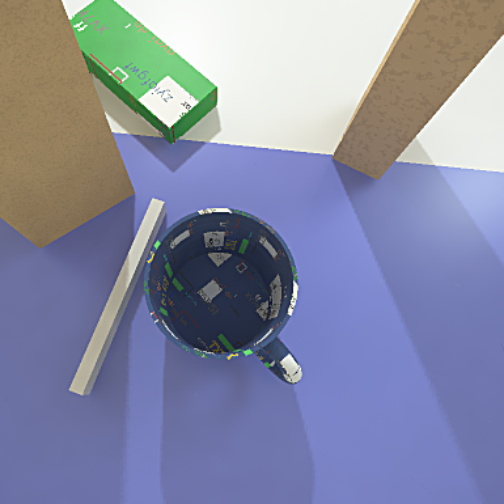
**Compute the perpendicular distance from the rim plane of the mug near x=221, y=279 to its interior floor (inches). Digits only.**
2.6

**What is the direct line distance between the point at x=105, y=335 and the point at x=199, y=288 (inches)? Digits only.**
2.6

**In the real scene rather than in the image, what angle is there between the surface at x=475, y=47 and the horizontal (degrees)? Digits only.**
90

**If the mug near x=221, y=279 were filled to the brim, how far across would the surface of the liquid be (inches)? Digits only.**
3.0

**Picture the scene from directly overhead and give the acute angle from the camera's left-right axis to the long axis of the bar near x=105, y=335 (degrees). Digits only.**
72

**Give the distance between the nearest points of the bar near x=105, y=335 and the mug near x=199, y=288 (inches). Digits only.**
0.8

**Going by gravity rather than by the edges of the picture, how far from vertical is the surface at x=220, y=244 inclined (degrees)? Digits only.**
4

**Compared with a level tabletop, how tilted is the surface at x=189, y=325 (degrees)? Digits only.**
0

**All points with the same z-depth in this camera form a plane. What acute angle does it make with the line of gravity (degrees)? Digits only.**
73

